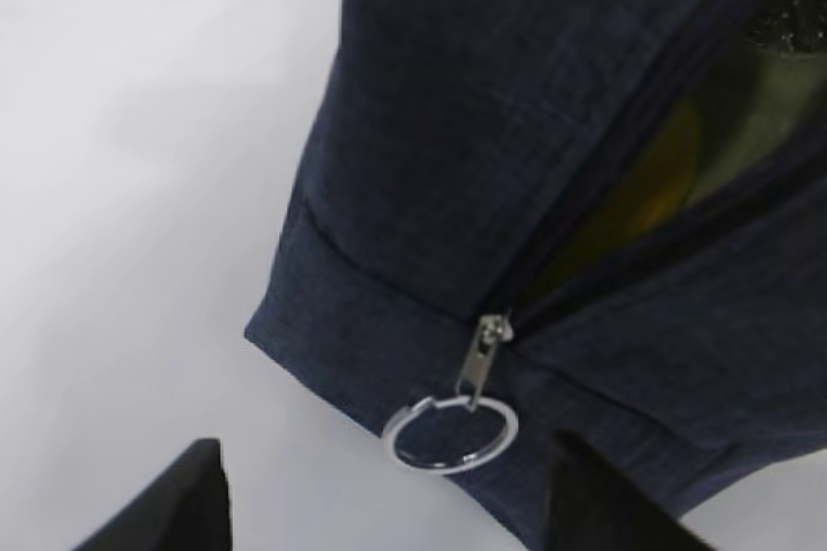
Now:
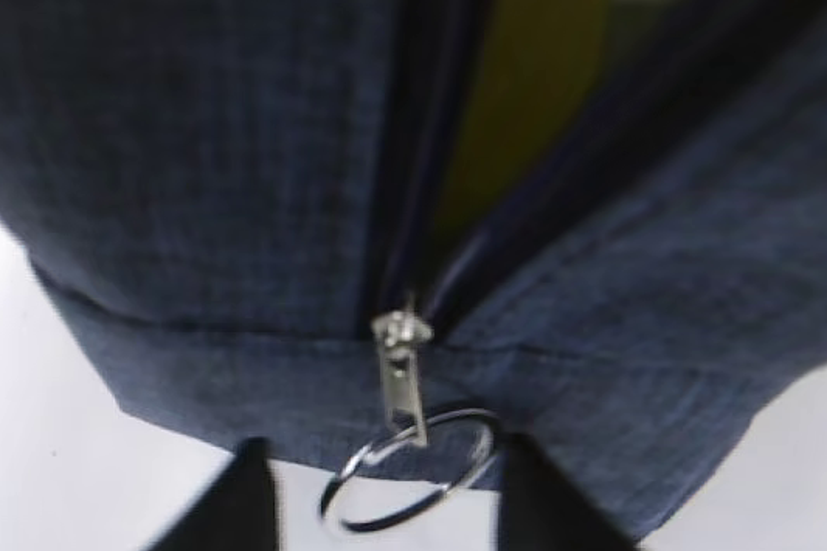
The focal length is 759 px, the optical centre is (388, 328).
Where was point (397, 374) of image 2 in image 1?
[479, 356]
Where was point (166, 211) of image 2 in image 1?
[415, 206]
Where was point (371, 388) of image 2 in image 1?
[452, 364]
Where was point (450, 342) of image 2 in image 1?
[518, 348]
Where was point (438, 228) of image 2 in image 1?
[545, 275]
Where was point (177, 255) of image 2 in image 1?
[403, 232]
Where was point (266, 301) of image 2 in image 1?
[430, 279]
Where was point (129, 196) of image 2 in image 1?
[403, 191]
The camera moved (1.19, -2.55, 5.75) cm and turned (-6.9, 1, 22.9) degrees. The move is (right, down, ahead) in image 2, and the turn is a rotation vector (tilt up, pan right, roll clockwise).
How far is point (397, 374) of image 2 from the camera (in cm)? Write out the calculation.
Match in image 1: (479, 356)
Lens distortion: small
With the camera's turn undone = (479, 356) rotated by (6.9, -1, -22.9) degrees = (452, 232)
Disparity in y = 232 − 374 = -142 px
Pixels from centre = 232 − 328 = -96 px
Depth = (focal length × move down − pixels from centre × move ahead) / disparity = (759 × (-2.55) − (-96) × 5.75) / (-142) = (-1935.45 − (-552)) / (-142) = -1383.45 / (-142) = 9.7 cm
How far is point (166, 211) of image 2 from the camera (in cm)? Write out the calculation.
Match in image 1: (415, 206)
Lens distortion: small
With the camera's turn undone = (415, 206) rotated by (6.9, -1, -22.9) degrees = (333, 114)
Disparity in x = 333 − 166 = 167 px
Pixels from centre = 333 − 388 = -55 px
Depth = (focal length × move right − pixels from centre × move ahead) / disparity = (759 × 1.19 − (-55) × 5.75) / 167 = (903.21 − (-316.25)) / 167 = 1219.46 / 167 = 7.3 cm
